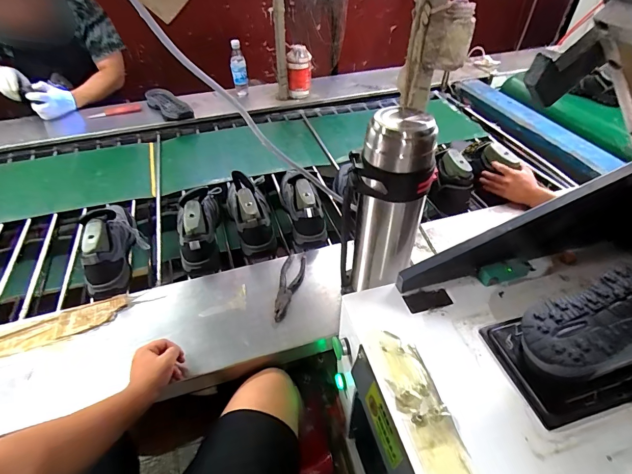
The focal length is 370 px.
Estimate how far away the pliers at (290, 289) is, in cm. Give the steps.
Edge pixels: (292, 254), (280, 322)
Actual size parallel to the image plane ≈ 14.8 cm
Apparent size = √((292 - 280)² + (322 - 254)²) = 69 px
Depth = focal length · actual size / apparent size = 370 · 14.8 / 69 = 79.4 cm
